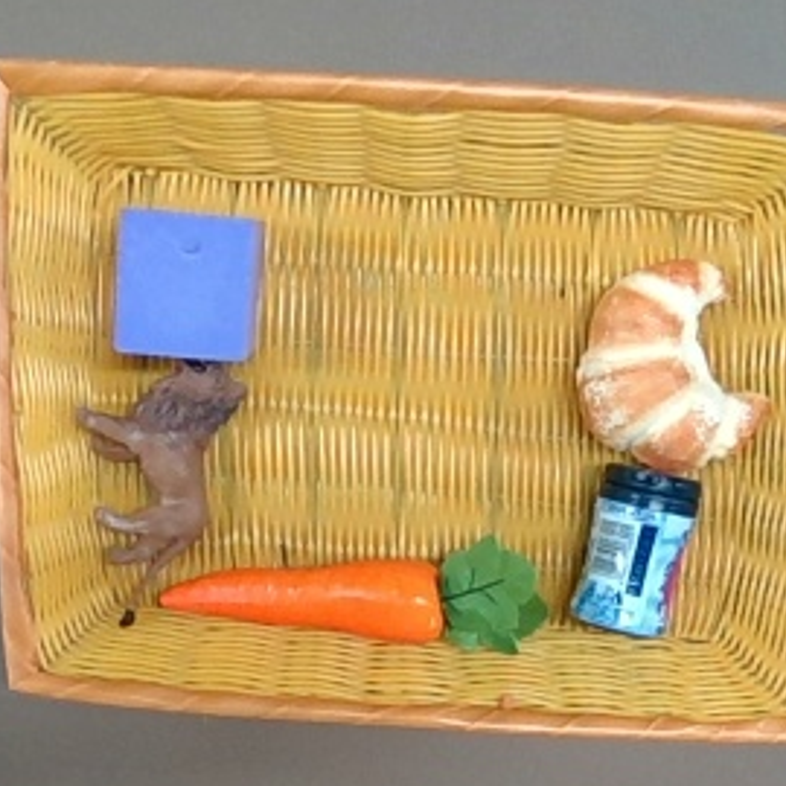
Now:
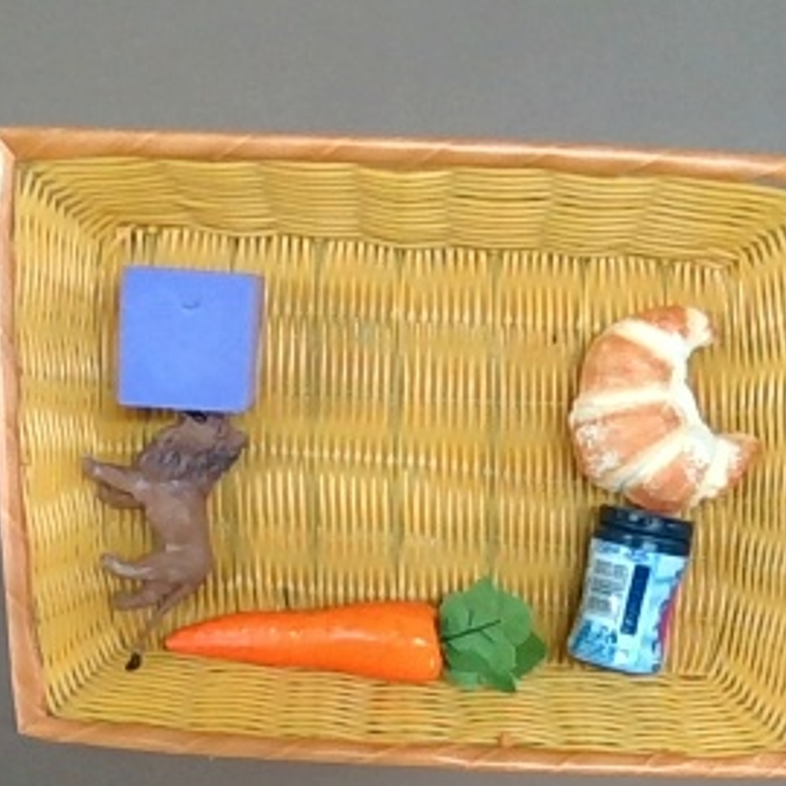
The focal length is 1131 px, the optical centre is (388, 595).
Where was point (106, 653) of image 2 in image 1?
[99, 609]
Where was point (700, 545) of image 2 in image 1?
[707, 506]
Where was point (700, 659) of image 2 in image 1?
[704, 622]
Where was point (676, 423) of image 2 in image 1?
[687, 380]
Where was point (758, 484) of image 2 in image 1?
[768, 445]
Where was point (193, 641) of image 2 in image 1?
[188, 598]
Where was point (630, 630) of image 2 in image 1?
[635, 591]
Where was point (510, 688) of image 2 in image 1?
[512, 649]
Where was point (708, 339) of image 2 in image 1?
[720, 294]
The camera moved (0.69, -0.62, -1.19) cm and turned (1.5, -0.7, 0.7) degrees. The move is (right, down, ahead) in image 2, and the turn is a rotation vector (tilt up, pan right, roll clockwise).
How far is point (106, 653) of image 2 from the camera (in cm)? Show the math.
Same point in image 1: (99, 609)
Lens distortion: small
Without the rotation = (99, 609) rotated by (-1.5, 0.7, -0.7) degrees = (114, 642)
Shift in y = 642 - 653 = -11 px
Pixels from centre = 642 - 595 = 47 px
Depth = (focal length · move down - pixels from centre · move ahead) / shift = (1131 · (-0.62) - 47 · (-1.19)) / (-11) = (-701.22 - (-55.93)) / (-11) = -645.29 / (-11) = 58.7 cm
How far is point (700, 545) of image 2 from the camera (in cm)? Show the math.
Same point in image 1: (707, 506)
Lens distortion: small
Without the rotation = (707, 506) rotated by (-1.5, 0.7, -0.7) degrees = (720, 531)
Shift in x = 720 - 700 = 20 px
Pixels from centre = 720 - 388 = 332 px
Depth = (focal length · move right - pixels from centre · move ahead) / shift = (1131 · 0.69 - 332 · (-1.19)) / 20 = (780.39 - (-395.08)) / 20 = 1175.47 / 20 = 58.8 cm
